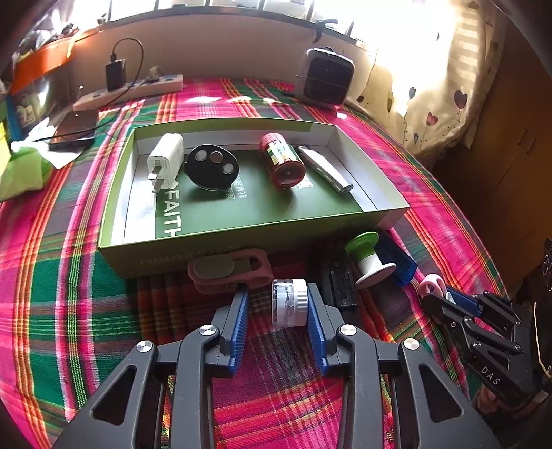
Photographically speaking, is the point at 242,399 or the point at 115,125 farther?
the point at 115,125

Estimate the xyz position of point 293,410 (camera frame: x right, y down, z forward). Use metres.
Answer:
(0.010, 0.099, 0.090)

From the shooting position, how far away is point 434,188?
307 mm

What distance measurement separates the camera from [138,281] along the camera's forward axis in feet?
0.379

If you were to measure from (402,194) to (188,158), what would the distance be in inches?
10.45

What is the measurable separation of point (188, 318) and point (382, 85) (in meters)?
0.764

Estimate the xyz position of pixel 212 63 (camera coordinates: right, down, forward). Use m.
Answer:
(-0.165, -0.451, 0.409)

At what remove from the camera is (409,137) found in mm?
502

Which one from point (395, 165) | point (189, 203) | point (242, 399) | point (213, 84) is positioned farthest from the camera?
point (213, 84)

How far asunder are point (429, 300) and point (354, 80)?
26.99 inches

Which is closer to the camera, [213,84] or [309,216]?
[309,216]

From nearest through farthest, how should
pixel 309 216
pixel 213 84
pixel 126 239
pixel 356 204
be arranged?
pixel 126 239, pixel 309 216, pixel 356 204, pixel 213 84

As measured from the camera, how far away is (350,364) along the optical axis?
0.062 meters

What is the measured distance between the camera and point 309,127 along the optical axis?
0.771 ft

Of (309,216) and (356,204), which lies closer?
(309,216)

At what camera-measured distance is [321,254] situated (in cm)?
14.0

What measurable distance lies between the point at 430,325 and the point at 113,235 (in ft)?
0.835

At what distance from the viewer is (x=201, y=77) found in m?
0.422

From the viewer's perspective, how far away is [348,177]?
0.233 metres

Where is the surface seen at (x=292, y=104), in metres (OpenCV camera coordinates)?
(0.035, -0.268, 0.377)

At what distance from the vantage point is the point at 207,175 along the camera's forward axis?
165 millimetres

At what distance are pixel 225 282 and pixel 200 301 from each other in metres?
0.025
